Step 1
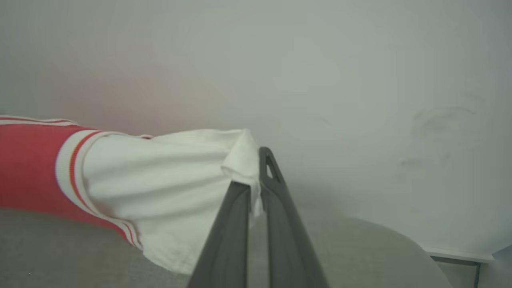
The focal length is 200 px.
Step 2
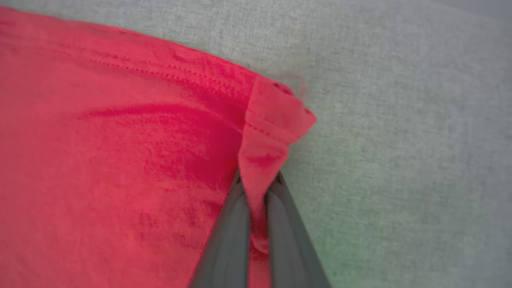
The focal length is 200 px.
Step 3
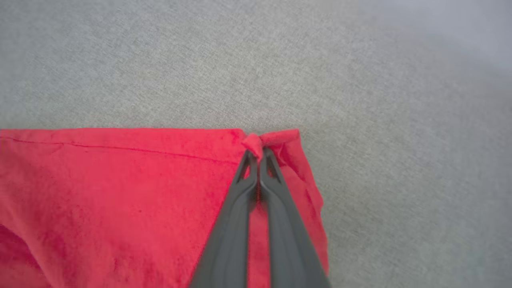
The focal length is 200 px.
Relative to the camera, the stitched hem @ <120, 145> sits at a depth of 16 centimeters.
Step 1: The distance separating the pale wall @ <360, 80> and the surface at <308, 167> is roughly 19 centimeters.
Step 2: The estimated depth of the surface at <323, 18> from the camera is 11 centimeters.
